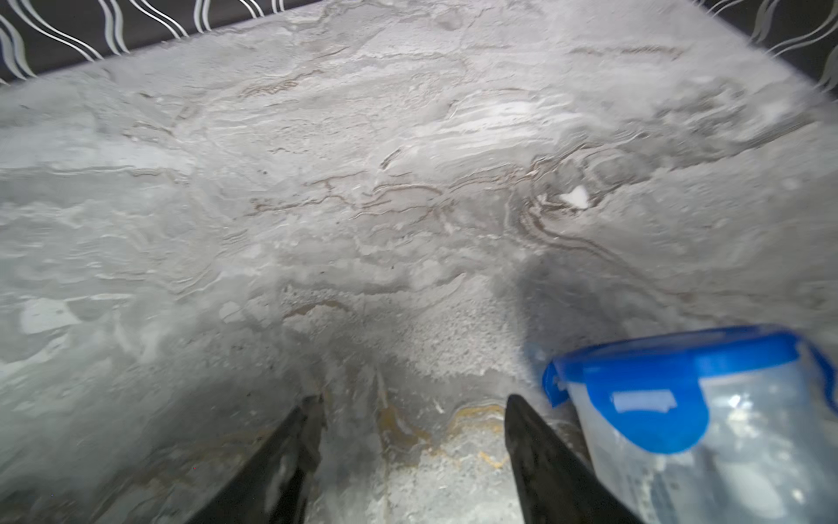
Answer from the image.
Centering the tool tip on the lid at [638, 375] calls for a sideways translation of 8 centimetres to the right.
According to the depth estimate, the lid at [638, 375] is 10 centimetres from the camera.
